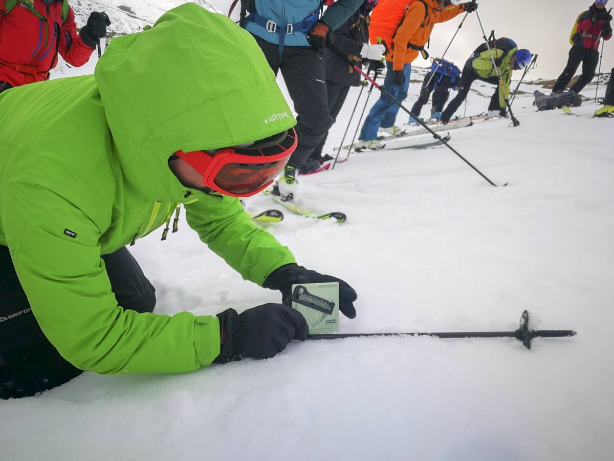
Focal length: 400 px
- Distance (the ski at pixel [424, 131], the goggle lens at pixel [248, 176]) (centimetres): 323
- depth offset the black backpack at pixel [556, 100] relative to the black glove at pixel [309, 276] (centimetres): 348
- the ski at pixel [424, 131] behind the goggle lens at pixel [248, 176] (depth) (centimetres): 287
- less depth (the point at [30, 130] vs the green sleeve at pixel [237, 236]): point at [30, 130]
- camera depth of the point at [161, 34] (centimetres): 79
